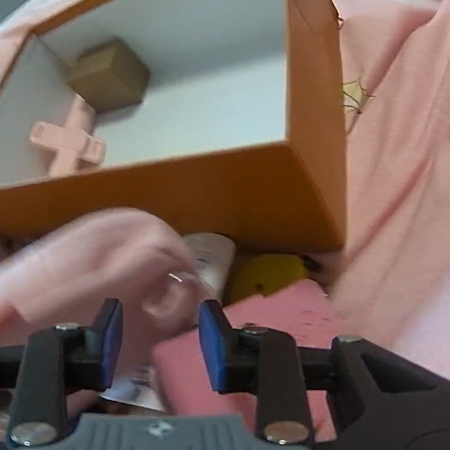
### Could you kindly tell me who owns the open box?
I'm sorry, but I can't tell who owns it from the photo.

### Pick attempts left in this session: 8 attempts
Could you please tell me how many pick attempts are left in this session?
8 attempts

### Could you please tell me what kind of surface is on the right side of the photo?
It is a soft, wrinkled pink fabric.

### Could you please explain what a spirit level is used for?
It is used to check whether a surface is perfectly horizontal or vertical.

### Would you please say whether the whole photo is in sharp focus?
No, parts of it are blurred, especially toward the lower left.

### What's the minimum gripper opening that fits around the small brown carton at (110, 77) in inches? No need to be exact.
around 3in

